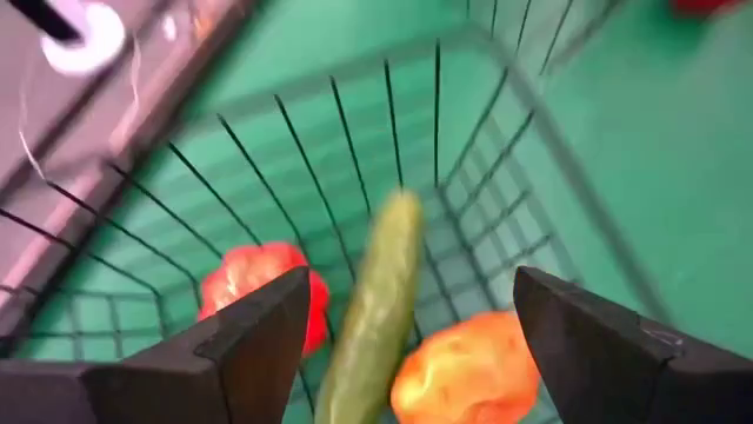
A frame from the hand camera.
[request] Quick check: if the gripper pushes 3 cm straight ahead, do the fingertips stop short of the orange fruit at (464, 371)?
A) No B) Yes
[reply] B
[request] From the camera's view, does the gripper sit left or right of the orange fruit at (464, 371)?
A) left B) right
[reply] A
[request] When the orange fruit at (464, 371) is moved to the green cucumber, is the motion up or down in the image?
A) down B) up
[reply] B
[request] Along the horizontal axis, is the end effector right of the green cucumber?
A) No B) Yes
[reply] B
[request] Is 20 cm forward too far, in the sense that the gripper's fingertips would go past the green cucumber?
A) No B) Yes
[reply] B
